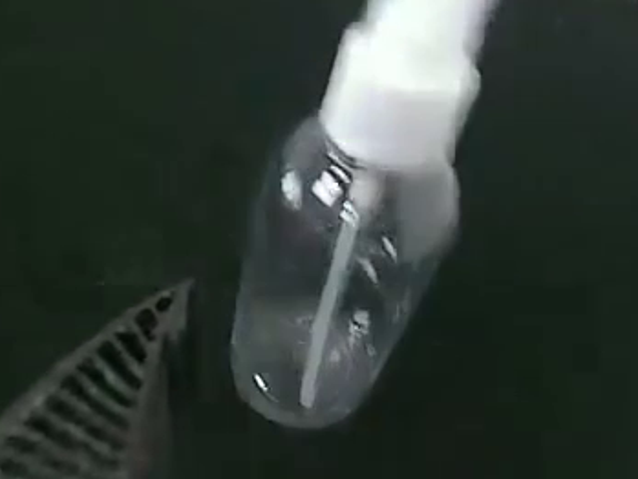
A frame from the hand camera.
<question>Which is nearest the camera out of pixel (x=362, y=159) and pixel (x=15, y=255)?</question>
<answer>Pixel (x=362, y=159)</answer>
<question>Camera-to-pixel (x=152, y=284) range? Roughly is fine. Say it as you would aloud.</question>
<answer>Twenty-four centimetres</answer>
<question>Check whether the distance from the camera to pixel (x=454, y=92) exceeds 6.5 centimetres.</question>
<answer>Yep</answer>
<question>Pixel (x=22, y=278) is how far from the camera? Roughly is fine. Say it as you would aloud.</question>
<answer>Twenty-four centimetres</answer>
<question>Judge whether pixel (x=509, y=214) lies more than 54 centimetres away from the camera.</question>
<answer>Nope</answer>
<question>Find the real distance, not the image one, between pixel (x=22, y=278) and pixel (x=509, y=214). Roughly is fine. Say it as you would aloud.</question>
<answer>Fifteen centimetres</answer>
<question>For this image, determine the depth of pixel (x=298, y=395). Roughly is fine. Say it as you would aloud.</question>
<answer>Twenty-one centimetres</answer>
